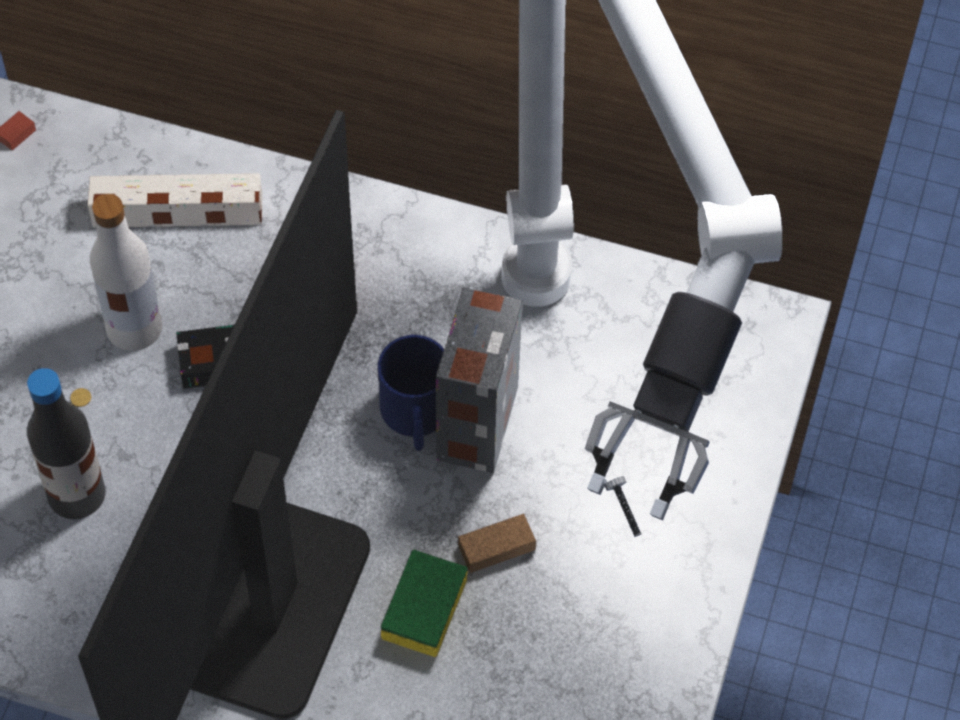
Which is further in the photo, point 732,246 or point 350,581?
point 350,581

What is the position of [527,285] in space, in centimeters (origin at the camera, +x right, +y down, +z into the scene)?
(5.1, -7.9, 253.5)

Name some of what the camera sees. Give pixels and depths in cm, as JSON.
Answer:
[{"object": "block", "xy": [16, 130], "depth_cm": 265.2}, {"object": "box", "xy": [497, 543], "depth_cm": 239.6}]

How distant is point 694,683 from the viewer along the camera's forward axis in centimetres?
234.7

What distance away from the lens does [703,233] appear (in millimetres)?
2052

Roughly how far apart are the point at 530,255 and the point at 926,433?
105.1cm

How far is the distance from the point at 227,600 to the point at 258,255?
494mm

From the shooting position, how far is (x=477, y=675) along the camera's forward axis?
7.705 feet

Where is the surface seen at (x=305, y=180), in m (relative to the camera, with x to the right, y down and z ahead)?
(-0.151, -0.156, 2.068)

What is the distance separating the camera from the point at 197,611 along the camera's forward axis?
2.134m

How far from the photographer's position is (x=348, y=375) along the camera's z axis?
2.517 metres

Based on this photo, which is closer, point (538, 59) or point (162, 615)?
point (162, 615)

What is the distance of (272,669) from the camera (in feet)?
7.672

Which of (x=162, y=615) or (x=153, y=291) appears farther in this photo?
(x=153, y=291)

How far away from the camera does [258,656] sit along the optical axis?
7.694 ft

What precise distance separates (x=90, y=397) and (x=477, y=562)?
0.451 meters

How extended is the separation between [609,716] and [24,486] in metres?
0.644

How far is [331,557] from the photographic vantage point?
240.0cm
